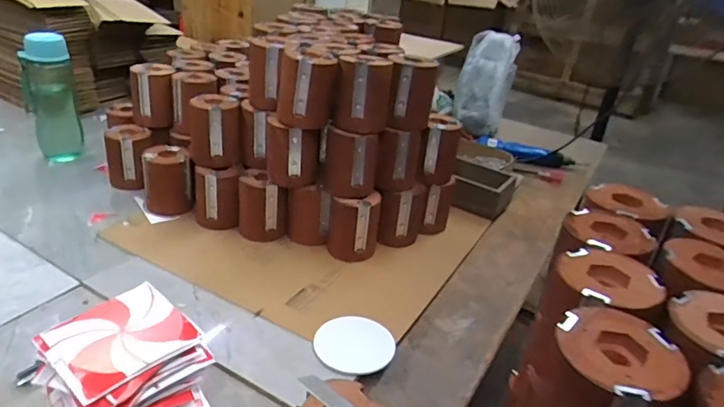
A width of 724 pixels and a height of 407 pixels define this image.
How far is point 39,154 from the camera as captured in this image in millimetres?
1003

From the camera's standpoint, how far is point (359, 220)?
79.2 centimetres

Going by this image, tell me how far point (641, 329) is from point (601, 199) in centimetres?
20.9

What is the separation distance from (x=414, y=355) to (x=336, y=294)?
5.85 inches

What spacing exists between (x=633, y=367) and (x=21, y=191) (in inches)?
37.29

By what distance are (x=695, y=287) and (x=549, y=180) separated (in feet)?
2.681

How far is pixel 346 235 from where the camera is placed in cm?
81.0

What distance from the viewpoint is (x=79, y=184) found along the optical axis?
92.6 cm

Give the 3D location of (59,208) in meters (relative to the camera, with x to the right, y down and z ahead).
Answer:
(-0.499, 0.009, 0.852)

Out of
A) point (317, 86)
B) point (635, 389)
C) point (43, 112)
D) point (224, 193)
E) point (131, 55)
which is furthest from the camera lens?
point (131, 55)

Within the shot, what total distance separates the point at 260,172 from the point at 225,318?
0.852 feet

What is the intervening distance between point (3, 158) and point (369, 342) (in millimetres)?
807

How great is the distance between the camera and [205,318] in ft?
2.183

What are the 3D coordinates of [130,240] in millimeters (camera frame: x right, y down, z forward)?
(-361, 57, 805)

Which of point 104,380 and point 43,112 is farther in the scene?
point 43,112

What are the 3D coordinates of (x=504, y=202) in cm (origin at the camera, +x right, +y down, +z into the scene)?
(27.9, -0.2, 101.2)

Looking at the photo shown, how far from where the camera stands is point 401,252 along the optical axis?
872mm

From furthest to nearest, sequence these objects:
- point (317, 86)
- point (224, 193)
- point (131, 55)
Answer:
point (131, 55), point (224, 193), point (317, 86)

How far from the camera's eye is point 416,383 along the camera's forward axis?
61.3cm

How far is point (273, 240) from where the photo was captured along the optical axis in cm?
84.5

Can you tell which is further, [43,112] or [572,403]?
[43,112]

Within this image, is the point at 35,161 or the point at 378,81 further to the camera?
the point at 35,161

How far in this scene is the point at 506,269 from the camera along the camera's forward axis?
0.884 meters
